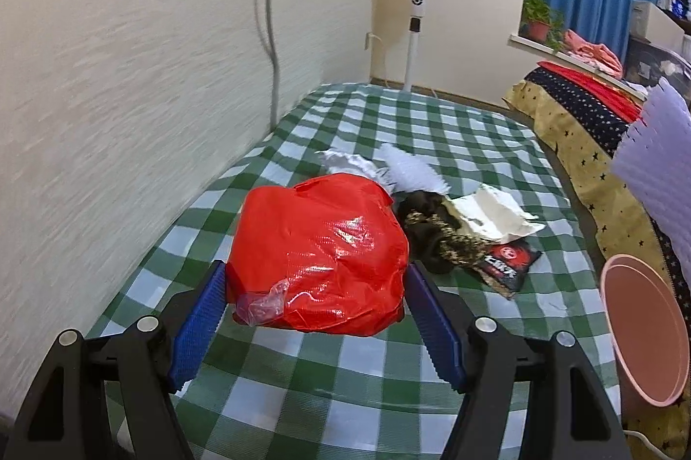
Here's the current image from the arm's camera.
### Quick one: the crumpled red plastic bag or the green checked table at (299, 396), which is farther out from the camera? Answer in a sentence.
Between the crumpled red plastic bag and the green checked table, the one that lies farther from the camera is the green checked table.

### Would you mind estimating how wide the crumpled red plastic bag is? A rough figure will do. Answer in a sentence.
The crumpled red plastic bag is approximately 7 cm in width.

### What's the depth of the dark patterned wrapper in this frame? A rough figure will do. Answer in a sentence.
Seen from the camera, the dark patterned wrapper lies at a depth of 25 cm.

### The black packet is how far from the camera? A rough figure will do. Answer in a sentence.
The estimated depth of the black packet from the camera is 25 cm.

